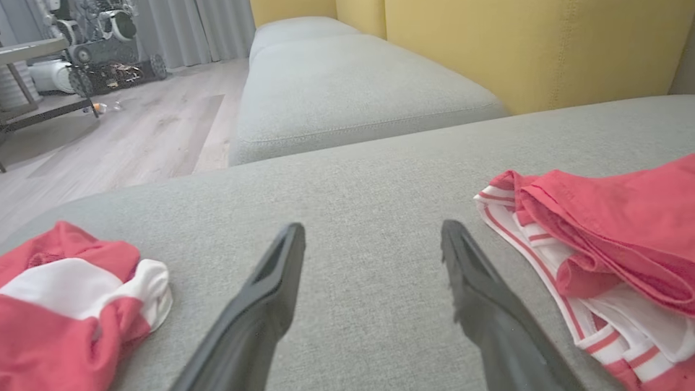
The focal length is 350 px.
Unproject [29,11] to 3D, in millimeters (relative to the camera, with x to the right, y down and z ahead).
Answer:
(-2651, -1540, 2988)

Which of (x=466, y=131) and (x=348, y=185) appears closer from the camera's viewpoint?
(x=348, y=185)

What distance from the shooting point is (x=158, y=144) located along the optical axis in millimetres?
1667

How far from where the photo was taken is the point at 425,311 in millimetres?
220

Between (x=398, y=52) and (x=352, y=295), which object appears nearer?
(x=352, y=295)

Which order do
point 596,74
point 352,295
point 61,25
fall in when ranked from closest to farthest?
point 352,295 → point 596,74 → point 61,25

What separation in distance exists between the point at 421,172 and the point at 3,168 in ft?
6.534

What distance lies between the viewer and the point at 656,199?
8.18 inches

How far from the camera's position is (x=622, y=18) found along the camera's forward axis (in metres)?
0.572

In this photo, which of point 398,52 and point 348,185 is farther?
point 398,52

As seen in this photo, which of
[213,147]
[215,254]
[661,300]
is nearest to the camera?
[661,300]

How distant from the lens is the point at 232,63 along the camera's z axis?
10.844 ft

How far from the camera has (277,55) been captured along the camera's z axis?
1196mm

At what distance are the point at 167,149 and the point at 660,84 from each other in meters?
1.713

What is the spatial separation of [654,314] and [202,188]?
1.341 feet

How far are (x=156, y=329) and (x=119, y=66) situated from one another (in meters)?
3.285

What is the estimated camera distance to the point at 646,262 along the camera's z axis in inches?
6.44

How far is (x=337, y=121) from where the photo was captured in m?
0.660

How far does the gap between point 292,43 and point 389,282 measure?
51.91 inches

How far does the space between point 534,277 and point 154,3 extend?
3.862m

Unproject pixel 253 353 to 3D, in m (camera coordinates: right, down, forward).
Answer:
(-0.018, 0.031, 0.069)

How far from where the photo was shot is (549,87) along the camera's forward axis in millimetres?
650

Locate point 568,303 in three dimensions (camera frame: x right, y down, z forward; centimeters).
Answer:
(13.7, 6.8, 20.8)
